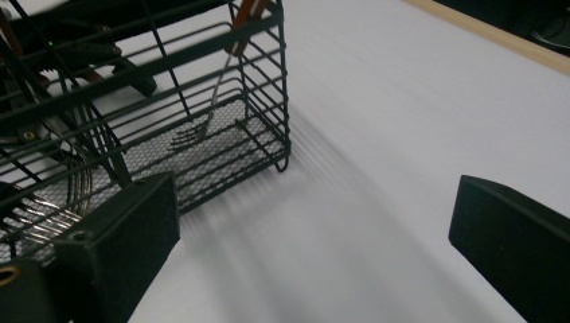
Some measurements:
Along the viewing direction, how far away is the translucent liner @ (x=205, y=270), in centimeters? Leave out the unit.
Not visible.
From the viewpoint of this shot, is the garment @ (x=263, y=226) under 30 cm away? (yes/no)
Can't see any garment.
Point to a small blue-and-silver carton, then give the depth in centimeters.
Not in this picture.
